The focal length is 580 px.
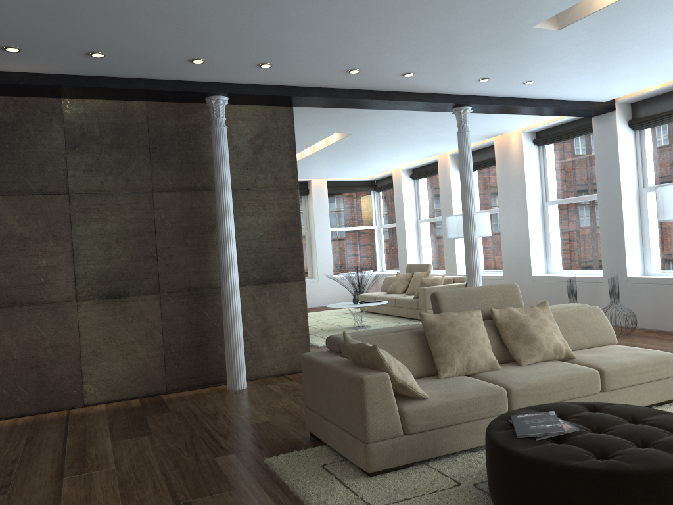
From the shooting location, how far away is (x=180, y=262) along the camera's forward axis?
585cm

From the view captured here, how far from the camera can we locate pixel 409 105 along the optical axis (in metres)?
6.66

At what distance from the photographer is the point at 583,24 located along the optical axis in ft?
15.6

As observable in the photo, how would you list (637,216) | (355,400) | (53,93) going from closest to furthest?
(355,400)
(53,93)
(637,216)

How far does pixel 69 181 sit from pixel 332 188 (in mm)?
9041

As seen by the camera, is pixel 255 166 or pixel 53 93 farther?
pixel 255 166

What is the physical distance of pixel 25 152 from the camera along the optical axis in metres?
5.33

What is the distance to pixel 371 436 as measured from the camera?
128 inches

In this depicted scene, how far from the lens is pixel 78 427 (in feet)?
15.8

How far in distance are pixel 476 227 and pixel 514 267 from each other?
10.3 ft

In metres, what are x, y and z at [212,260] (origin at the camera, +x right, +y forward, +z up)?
(-1.27, 5.98, -0.08)

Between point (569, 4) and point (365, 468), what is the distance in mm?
3588

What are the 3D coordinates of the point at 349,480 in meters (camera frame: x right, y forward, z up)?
(0.07, 3.23, -1.27)

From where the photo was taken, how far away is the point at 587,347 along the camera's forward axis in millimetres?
4596

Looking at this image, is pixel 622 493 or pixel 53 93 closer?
pixel 622 493

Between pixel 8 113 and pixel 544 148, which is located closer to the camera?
pixel 8 113

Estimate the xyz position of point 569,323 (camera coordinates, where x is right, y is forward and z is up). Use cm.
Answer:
(185, 462, -57)

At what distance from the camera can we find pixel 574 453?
2.50m

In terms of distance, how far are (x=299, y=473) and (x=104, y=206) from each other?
11.2 feet

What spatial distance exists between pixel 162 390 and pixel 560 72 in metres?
5.22

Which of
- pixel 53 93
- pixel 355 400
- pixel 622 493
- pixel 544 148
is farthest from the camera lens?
pixel 544 148

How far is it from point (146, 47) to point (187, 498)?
3.33 metres

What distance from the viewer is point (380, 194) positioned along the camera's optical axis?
1465cm
